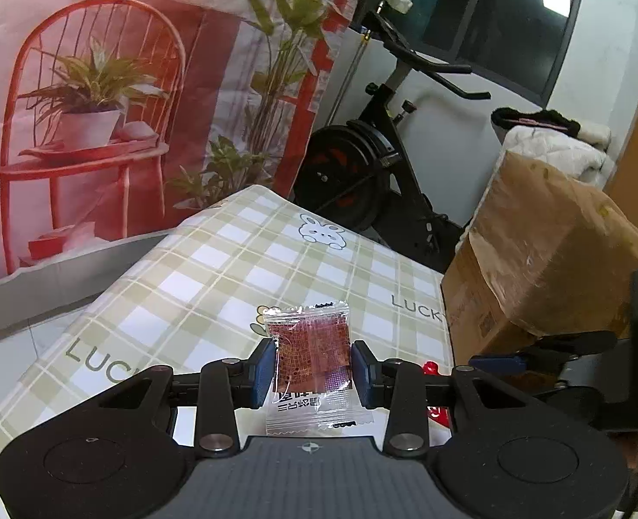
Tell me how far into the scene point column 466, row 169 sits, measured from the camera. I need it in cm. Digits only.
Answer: 121.4
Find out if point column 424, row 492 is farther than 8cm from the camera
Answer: nope
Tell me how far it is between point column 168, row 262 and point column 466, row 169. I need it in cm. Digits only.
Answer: 125.7
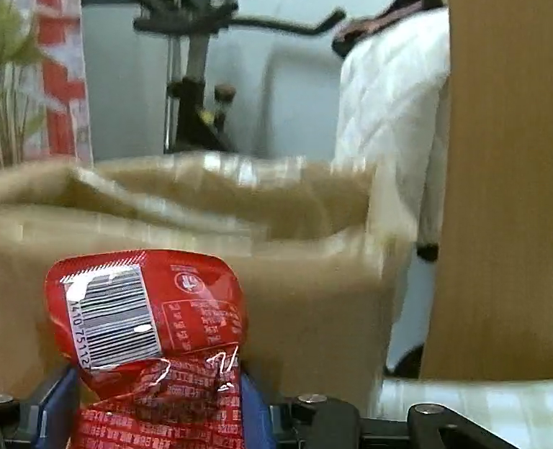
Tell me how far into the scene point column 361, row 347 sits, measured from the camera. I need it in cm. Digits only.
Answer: 23.9
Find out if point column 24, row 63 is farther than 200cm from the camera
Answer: nope
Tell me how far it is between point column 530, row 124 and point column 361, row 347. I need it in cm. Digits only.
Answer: 43.1
